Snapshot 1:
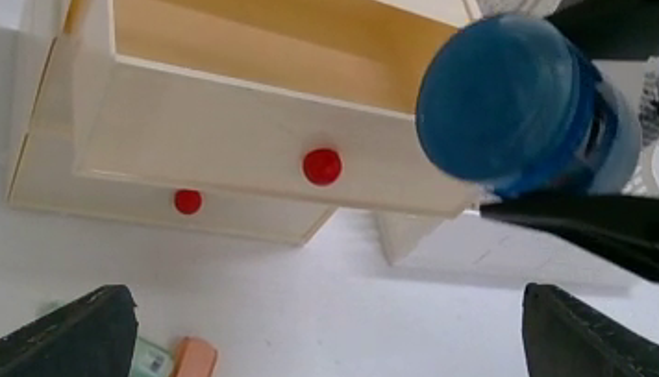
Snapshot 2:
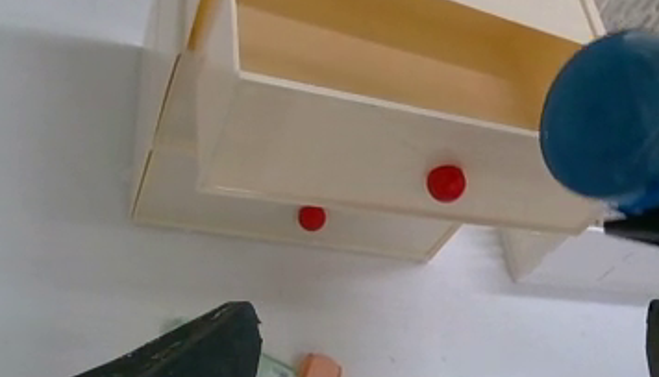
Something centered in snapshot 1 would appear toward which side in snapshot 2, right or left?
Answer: right
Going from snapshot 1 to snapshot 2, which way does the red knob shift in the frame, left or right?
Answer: right
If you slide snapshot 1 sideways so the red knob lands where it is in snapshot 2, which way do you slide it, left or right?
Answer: right
